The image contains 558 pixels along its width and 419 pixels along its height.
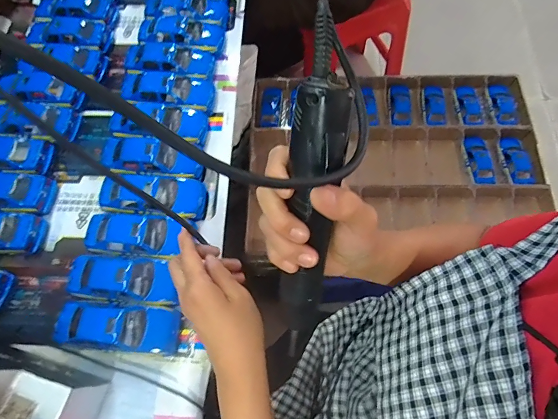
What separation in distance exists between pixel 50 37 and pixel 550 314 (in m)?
0.682

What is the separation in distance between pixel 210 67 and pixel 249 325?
400 millimetres

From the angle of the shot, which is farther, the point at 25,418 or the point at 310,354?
the point at 310,354

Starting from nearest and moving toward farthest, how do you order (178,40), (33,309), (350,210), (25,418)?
1. (350,210)
2. (25,418)
3. (33,309)
4. (178,40)

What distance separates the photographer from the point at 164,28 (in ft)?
1.820

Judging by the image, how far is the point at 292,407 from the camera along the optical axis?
451mm

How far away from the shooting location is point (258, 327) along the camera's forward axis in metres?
0.327

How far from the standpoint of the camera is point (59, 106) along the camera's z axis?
1.670 feet

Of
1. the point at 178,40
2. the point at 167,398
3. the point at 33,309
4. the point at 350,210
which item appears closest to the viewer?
the point at 350,210

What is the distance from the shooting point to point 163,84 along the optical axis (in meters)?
0.505

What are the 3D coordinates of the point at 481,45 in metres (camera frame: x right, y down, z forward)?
(0.803, -0.650, 1.454)

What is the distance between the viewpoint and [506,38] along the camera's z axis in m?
1.433

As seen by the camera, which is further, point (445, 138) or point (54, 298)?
point (445, 138)

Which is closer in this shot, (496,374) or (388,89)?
(496,374)

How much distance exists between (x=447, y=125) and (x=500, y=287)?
2.282ft

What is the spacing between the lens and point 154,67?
520mm

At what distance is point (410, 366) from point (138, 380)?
0.929 feet

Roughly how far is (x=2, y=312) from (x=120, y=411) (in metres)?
0.185

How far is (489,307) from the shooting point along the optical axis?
0.262 meters

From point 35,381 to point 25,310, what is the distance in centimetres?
13.3

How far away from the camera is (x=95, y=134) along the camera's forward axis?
1.697ft

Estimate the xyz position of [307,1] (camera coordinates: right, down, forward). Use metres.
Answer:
(0.069, -0.503, 0.884)

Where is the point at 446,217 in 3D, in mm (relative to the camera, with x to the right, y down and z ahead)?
(374, 17, 818)
